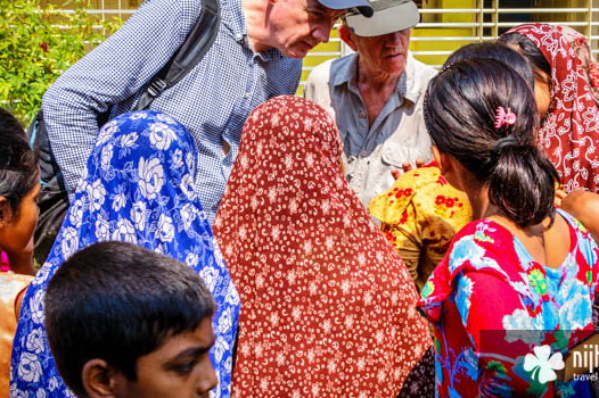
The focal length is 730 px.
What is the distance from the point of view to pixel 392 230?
2297 millimetres

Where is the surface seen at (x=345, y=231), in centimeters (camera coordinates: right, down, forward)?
(12, 9, 197)

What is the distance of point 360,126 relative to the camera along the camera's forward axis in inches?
140

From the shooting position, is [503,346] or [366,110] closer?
[503,346]

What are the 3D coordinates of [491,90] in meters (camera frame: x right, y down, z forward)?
(0.46, -0.26, 1.74)

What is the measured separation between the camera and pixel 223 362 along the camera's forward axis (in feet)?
6.22

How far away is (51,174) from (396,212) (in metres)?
1.23

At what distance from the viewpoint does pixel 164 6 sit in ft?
8.62

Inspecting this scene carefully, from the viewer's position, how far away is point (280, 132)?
1.94 meters

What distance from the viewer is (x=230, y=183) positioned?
204 centimetres

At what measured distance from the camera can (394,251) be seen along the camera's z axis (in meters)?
2.06

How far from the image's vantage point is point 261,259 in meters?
2.00

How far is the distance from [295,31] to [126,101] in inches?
27.2

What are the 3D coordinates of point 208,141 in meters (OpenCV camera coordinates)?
(-0.34, -0.22, 2.78)

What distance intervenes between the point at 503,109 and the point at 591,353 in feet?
2.15

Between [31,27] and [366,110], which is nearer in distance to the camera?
[366,110]

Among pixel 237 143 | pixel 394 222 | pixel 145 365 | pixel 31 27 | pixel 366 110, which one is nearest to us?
pixel 145 365

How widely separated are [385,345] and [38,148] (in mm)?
1429

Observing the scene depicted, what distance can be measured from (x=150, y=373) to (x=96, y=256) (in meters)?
0.25

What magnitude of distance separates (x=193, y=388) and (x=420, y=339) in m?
0.82

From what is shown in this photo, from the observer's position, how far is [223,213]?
6.73ft

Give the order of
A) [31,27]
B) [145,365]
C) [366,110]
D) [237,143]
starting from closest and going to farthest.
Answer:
[145,365], [237,143], [366,110], [31,27]
